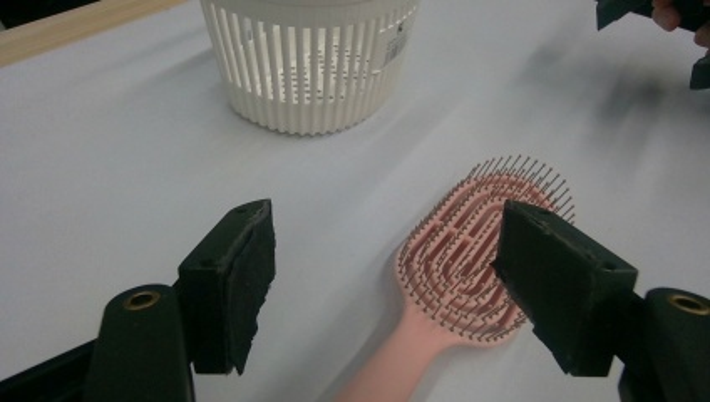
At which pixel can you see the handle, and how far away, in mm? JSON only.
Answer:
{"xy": [401, 355], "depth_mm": 154}

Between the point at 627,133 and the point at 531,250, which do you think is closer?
the point at 531,250

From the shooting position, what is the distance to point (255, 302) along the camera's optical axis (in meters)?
0.086

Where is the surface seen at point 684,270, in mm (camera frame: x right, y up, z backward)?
(208, -44, -228)

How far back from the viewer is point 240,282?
7.6 centimetres

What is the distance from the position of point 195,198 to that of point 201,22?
0.205 m

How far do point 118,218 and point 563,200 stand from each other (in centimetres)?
28.4

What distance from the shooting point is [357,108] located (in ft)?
0.839

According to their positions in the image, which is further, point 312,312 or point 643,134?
point 643,134

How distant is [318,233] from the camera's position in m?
0.214

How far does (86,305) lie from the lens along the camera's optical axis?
17.6cm

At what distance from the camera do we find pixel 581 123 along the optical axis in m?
0.306

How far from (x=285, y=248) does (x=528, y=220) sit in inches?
5.71

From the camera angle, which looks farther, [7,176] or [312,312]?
[7,176]

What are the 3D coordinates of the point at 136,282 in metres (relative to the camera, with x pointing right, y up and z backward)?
(-0.113, -0.042, -0.186)

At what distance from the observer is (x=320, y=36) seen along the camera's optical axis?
0.667 feet

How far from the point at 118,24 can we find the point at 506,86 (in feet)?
1.160

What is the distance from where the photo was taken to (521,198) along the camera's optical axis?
231mm
